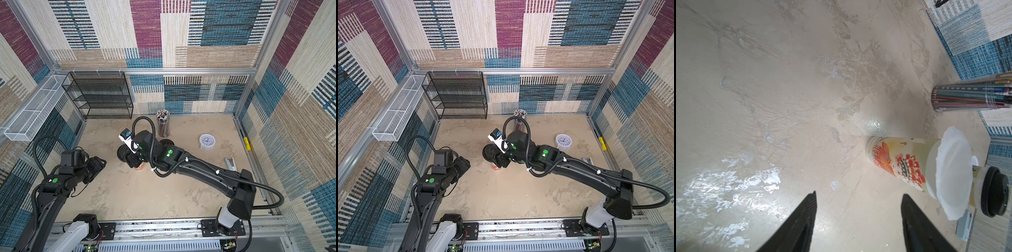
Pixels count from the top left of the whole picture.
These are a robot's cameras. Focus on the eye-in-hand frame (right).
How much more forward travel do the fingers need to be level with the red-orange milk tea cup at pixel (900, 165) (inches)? 4.2
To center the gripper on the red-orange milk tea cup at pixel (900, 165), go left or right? right
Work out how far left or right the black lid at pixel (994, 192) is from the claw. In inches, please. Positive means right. 9.4
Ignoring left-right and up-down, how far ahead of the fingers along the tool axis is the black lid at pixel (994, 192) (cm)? 10.8
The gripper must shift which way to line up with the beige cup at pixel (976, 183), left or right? right
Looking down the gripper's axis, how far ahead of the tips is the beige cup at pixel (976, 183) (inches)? 4.9
